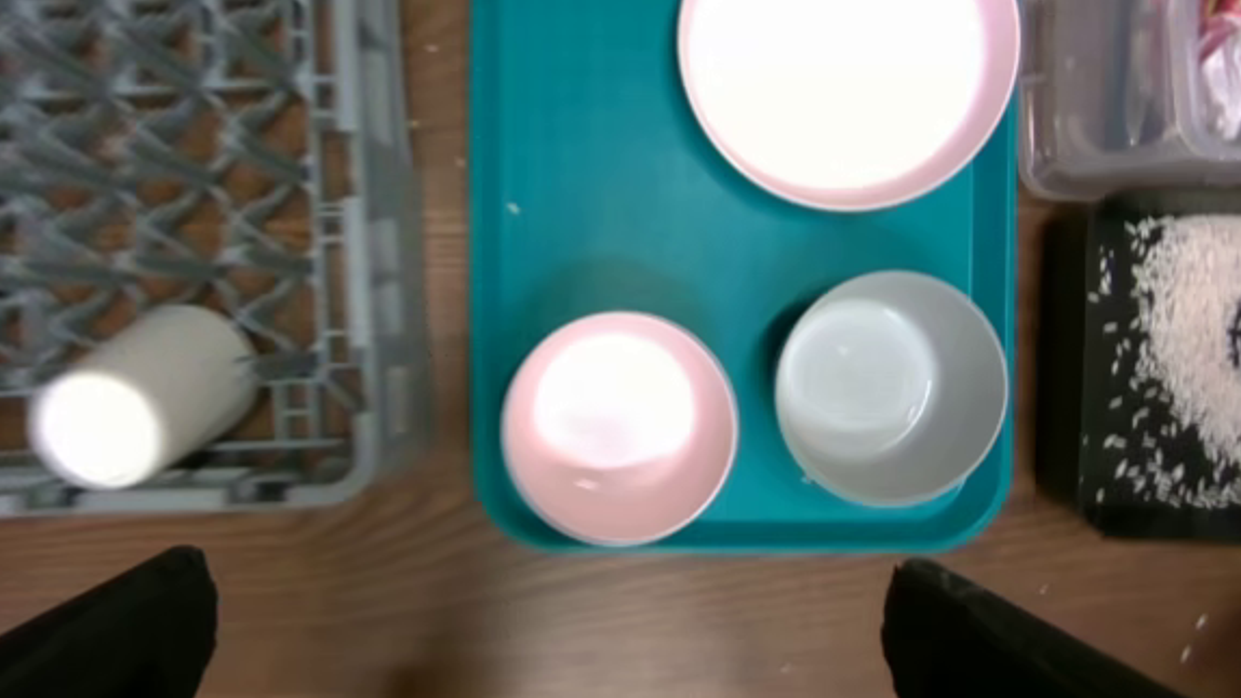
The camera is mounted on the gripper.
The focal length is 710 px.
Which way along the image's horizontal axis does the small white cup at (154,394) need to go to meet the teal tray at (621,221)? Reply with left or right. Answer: right
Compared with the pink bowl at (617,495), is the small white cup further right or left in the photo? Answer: left
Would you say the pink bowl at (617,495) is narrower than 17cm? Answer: yes
